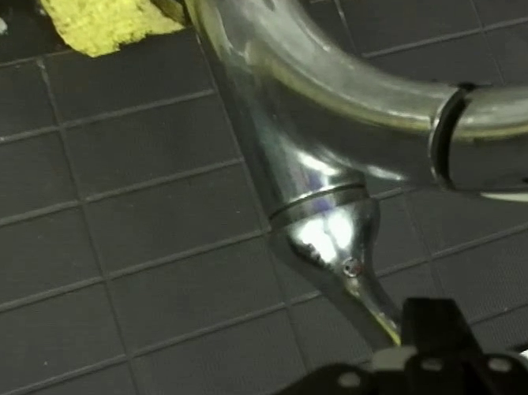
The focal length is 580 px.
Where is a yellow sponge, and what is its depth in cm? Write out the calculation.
Pixel: (102, 20)
Edge pixels: (54, 24), (181, 24)
Span in pixels = 181 - 54 = 127 px
Real span ≈ 6.4 cm
Depth = focal length · real span / span in pixels = 580 · 6.4 / 127 = 29.2 cm
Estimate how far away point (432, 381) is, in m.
0.12
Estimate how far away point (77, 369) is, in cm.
32.7
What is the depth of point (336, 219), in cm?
23.0
